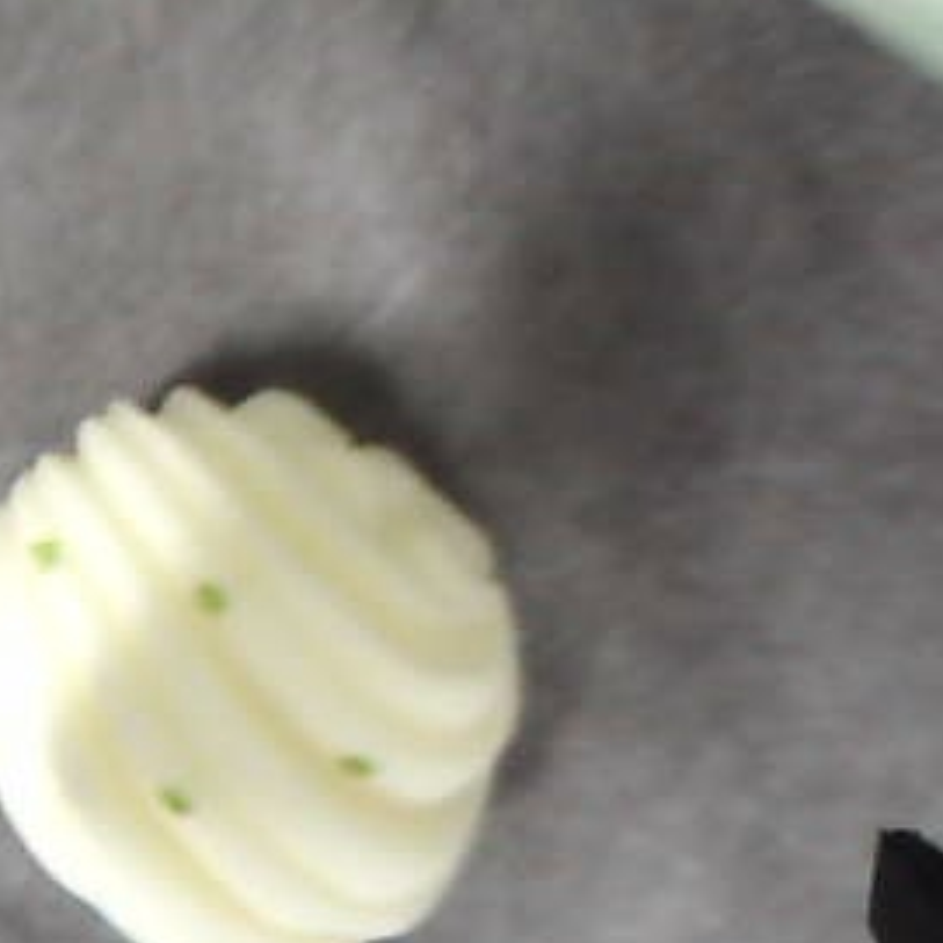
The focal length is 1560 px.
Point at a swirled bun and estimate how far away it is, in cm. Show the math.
Position in the image: (241, 687)
Endpoints: (10, 492), (464, 860)
Span in pixels = √((464 − 10)² + (860 − 492)²) = 584 px
Actual span ≈ 5.5 cm
Depth = focal length × actual span / span in pixels = 1560 × 5.5 / 584 = 14.7 cm
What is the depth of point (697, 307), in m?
0.153
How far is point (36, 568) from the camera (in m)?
0.140
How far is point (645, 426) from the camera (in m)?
0.157
